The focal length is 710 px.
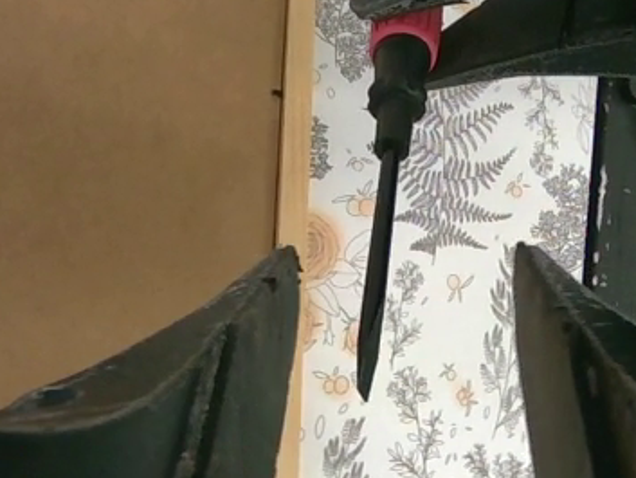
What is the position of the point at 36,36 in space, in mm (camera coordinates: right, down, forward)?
(-136, -99, 357)

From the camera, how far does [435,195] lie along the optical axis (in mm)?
413

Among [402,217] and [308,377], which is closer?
[308,377]

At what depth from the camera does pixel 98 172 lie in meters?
0.355

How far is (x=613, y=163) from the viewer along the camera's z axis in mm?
450

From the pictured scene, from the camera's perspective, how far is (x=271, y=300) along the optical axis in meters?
0.119

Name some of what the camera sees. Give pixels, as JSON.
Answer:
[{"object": "screwdriver", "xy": [384, 190]}]

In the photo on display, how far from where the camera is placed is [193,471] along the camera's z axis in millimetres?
80

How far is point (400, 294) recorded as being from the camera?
0.397 m

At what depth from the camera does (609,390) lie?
75mm

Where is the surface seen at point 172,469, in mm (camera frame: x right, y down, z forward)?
(-14, 22, 73)

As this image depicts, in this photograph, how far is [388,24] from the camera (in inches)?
7.66

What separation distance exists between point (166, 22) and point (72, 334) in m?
0.163

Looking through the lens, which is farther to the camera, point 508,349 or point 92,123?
point 508,349

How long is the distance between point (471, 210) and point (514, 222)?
30 millimetres

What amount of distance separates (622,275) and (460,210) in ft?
0.396

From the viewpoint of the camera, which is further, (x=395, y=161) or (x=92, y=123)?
(x=92, y=123)

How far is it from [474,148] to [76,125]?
0.224m
